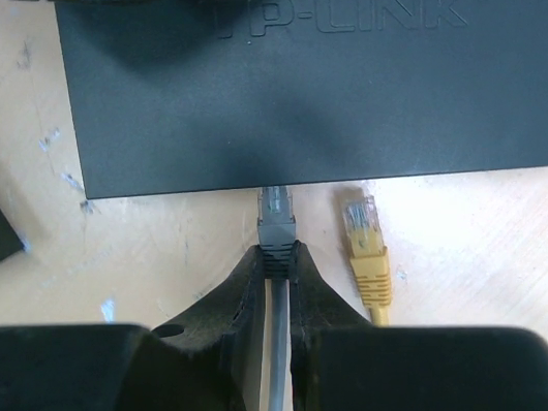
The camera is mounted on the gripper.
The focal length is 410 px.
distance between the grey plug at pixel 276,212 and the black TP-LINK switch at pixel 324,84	45 mm.
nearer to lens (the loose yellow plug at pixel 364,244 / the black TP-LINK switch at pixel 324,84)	The black TP-LINK switch.
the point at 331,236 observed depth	159 mm.
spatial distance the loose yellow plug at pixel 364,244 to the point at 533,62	81 mm.
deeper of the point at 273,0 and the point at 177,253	The point at 177,253.
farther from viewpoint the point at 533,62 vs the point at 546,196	The point at 546,196.
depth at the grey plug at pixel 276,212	140 mm.
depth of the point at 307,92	125 mm.
